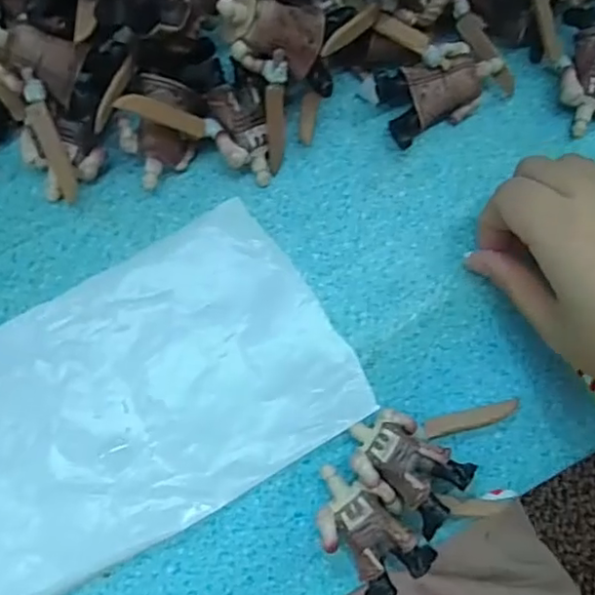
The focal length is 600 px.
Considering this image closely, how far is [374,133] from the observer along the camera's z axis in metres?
0.299

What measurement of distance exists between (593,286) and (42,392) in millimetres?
238

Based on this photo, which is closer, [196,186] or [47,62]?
[47,62]

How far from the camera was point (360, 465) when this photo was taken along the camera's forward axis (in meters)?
0.259

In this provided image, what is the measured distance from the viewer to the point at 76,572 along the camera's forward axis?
0.260 metres

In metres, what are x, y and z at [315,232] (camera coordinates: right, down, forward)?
(0.009, -0.032, 0.291)

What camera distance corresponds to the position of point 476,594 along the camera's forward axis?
1.231 feet

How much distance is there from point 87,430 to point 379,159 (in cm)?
19.0

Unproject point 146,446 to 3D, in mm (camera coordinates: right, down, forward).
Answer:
(-69, 68, 273)

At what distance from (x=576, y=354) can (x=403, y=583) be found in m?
0.215

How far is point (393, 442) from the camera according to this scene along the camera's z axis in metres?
0.262

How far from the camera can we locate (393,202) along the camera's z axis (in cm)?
29.5

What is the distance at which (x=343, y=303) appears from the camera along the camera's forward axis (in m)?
0.286

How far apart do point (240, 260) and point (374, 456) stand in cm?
10.9

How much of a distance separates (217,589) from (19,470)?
102mm

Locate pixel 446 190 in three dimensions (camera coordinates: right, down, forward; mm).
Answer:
(74, -53, 297)

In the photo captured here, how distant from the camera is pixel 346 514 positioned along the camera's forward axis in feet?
0.844

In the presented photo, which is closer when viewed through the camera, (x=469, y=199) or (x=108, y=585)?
(x=108, y=585)

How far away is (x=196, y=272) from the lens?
11.13 inches

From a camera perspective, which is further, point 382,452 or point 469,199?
point 469,199

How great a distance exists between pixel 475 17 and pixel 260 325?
180 millimetres
